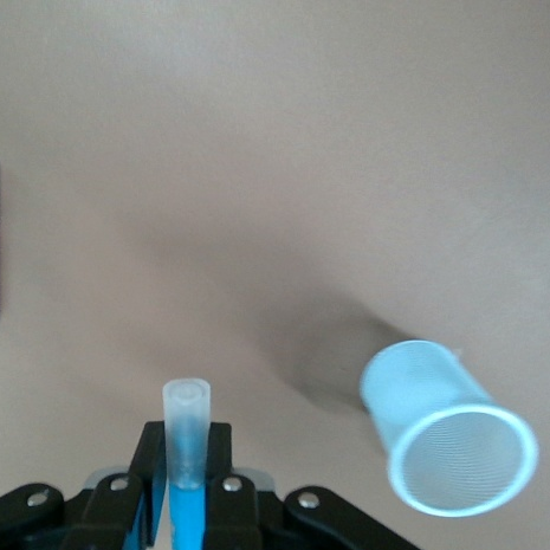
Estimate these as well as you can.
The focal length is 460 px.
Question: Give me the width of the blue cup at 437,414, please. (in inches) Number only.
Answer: 3.5

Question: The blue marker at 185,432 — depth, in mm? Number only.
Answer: 144

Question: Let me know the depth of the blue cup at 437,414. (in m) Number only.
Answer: 0.285

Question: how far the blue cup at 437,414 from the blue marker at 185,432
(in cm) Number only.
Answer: 20.6

